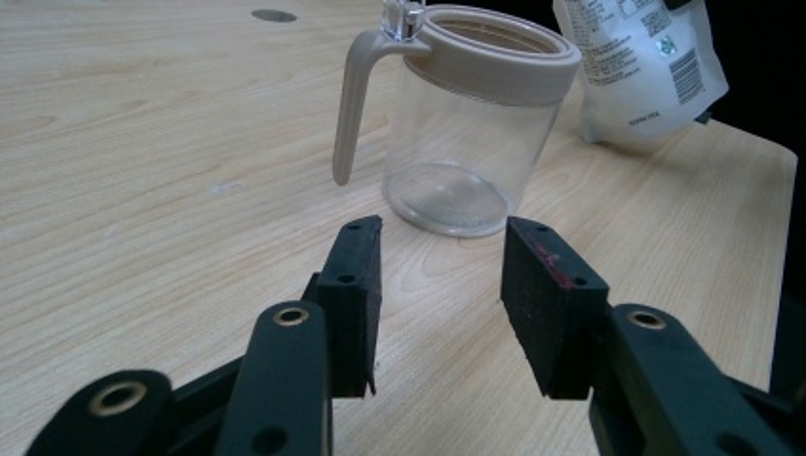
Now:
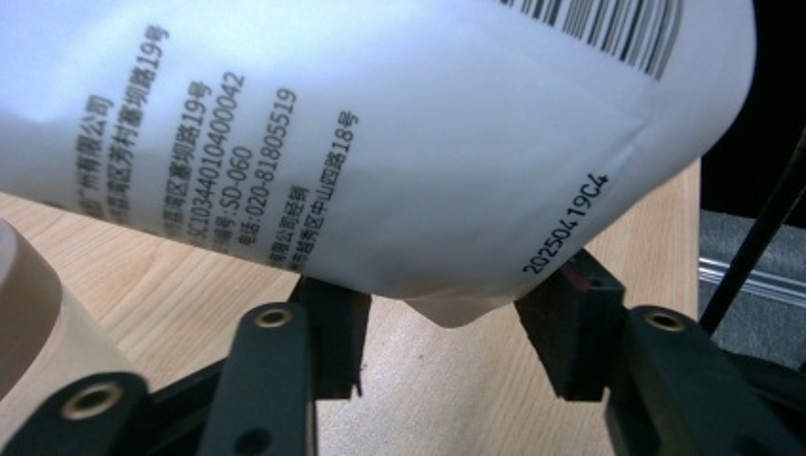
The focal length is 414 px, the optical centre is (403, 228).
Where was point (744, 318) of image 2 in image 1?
hidden
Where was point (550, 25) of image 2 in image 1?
out of view
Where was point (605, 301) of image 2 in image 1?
on the gripper
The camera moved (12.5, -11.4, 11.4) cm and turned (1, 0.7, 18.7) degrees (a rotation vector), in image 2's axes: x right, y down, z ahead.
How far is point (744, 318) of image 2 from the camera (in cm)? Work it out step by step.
Match in image 1: hidden, so can't triangulate
Estimated depth ≈ 88.8 cm
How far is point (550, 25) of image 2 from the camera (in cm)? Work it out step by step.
Match in image 1: out of view, so can't triangulate
Estimated depth ≈ 5.1 cm
